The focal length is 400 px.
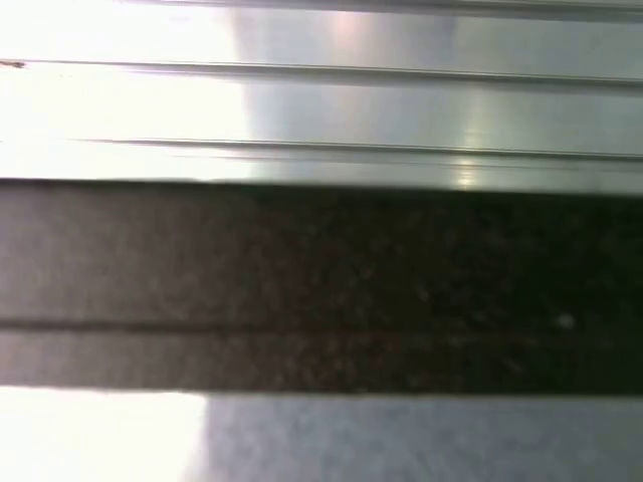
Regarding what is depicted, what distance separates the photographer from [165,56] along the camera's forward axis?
0.665ft

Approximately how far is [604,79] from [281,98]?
0.168 meters

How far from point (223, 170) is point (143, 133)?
0.046 metres

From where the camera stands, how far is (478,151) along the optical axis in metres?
0.207

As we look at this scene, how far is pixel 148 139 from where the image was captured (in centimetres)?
20.7

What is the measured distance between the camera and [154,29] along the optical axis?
203mm

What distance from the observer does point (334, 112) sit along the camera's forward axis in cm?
20.5

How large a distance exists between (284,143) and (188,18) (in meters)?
0.081

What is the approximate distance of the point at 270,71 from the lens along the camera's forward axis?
0.671 feet

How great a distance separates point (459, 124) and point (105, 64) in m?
0.187

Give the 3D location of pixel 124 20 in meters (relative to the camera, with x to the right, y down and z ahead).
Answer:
(-0.102, -0.117, 0.203)

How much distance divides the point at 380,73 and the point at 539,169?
0.098m

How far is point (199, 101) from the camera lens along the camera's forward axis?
205 mm

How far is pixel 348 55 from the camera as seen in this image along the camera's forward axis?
0.203 m

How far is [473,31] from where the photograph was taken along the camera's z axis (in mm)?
205

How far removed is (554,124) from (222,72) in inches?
6.88

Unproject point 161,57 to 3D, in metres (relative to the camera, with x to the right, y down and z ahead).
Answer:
(-0.083, -0.097, 0.203)

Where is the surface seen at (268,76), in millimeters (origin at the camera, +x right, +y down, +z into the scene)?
(-27, -88, 205)
